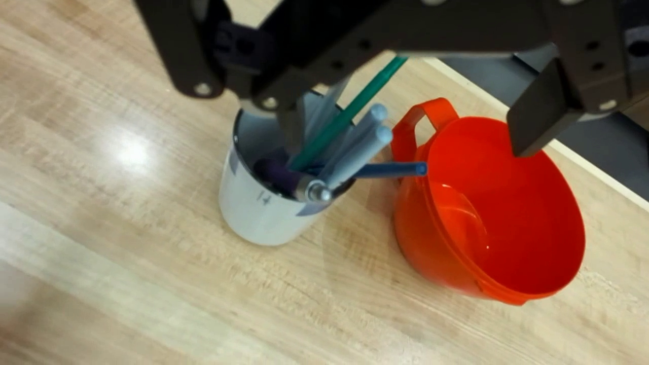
Distance of the spot at (290, 250) from the lens? Reply in plain English.
11.5 inches.
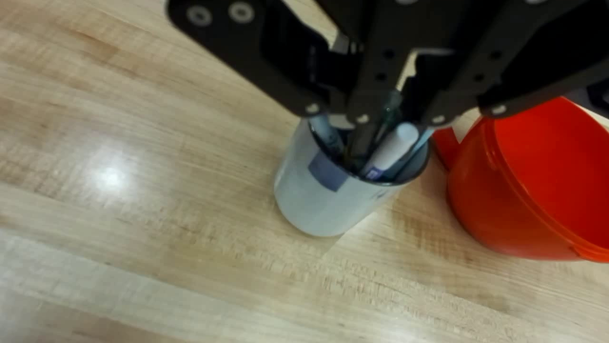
Distance of the spot at (271, 166) from the lens? Reply in plain English.
9.3 inches.
